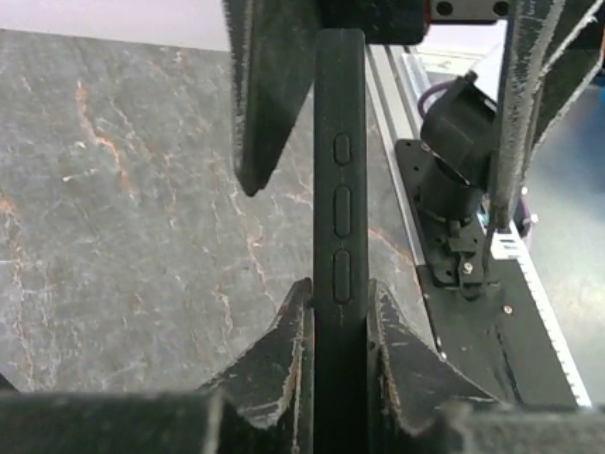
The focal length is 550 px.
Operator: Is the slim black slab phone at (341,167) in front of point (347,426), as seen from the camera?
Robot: no
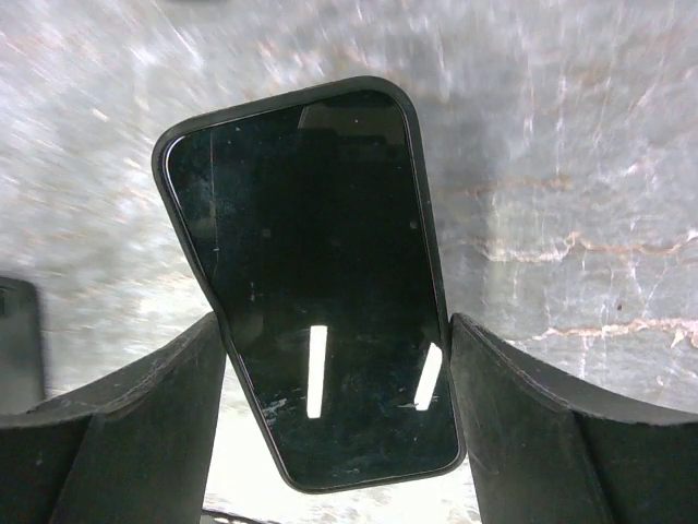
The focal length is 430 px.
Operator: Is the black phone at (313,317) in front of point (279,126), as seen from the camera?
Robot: no
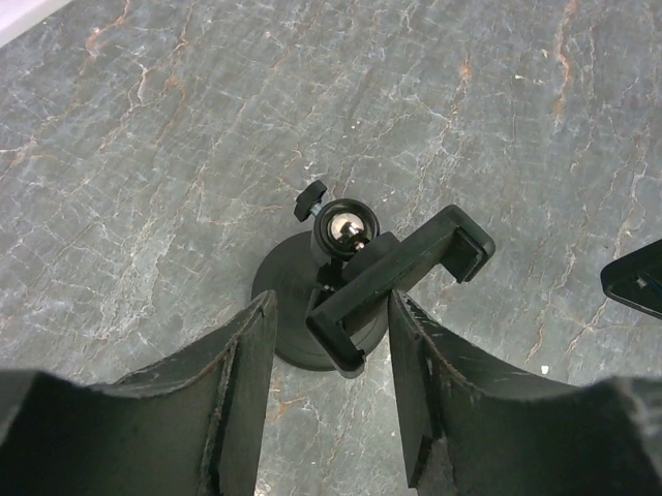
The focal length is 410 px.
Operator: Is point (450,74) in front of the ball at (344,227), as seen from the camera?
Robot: no
